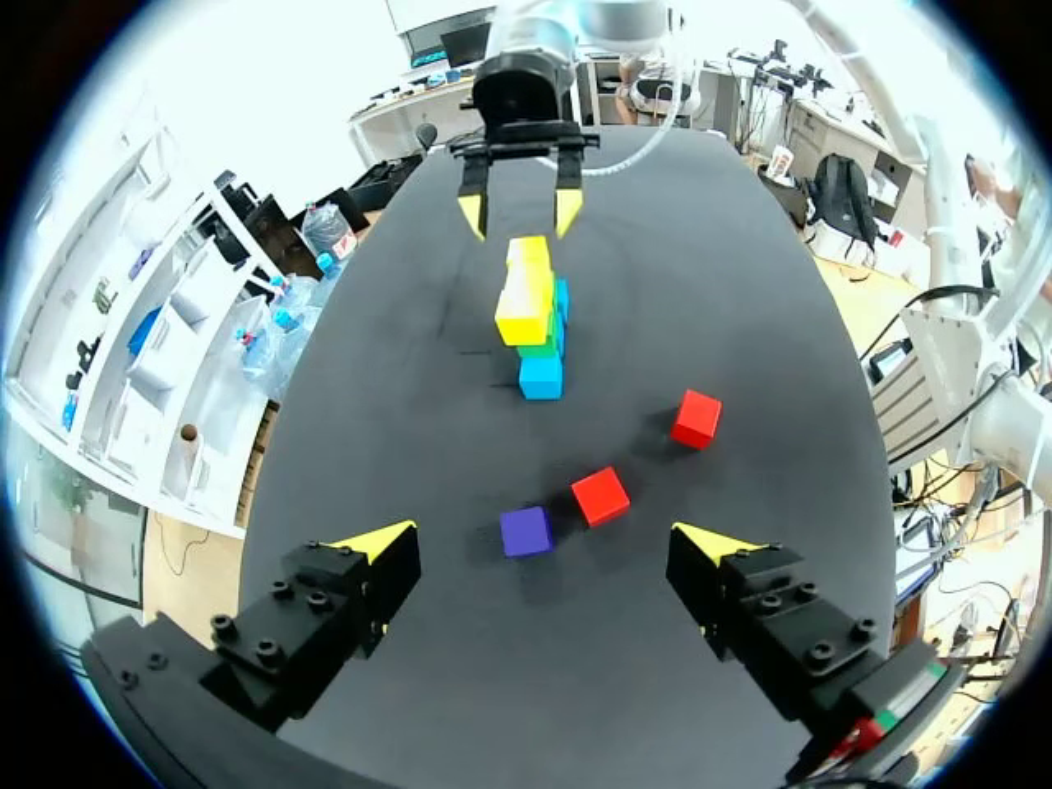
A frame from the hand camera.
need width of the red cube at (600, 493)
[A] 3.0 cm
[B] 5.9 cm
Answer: [A] 3.0 cm
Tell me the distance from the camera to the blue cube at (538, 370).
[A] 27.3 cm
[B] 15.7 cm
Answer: [A] 27.3 cm
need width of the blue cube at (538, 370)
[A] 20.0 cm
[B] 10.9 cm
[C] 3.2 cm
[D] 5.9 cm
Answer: [C] 3.2 cm
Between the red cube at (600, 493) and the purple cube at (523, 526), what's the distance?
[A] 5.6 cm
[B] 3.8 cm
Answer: [A] 5.6 cm
